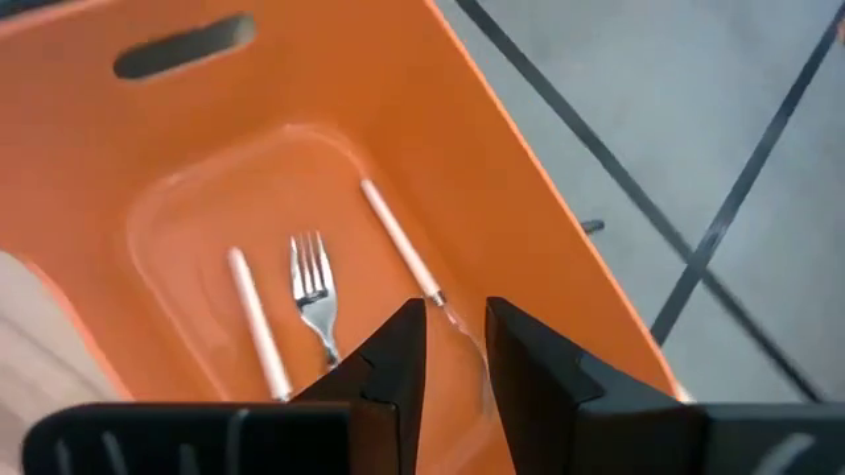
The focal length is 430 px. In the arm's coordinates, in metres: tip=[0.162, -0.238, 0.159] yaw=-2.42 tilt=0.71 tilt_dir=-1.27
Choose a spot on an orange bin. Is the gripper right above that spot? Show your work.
Orange bin: at (514, 251)
Going straight down, the gripper lands at: (345, 340)
Gap right in the picture ≈ 0.074 m
Gap up in the picture ≈ 0.044 m
Picture right, in the arm's axes = (cos(yaw), sin(yaw)) = (cos(-2.42), sin(-2.42)) = (-0.751, -0.661)
Picture up, in the arm's axes = (-sin(yaw), cos(yaw)) = (0.661, -0.751)
Move = gap right × picture right + gap up × picture up = 0.074 × (-0.751, -0.661) + 0.044 × (0.661, -0.751) = (-0.026, -0.082) m
New position = tip + move = (0.162, -0.238) + (-0.026, -0.082) = (0.136, -0.320) m
Length of the move = √((-0.026)² + (-0.082)²) = 0.086 m
Lined up (within 0.02 m)? 0.086 ≥ 0.02, so no
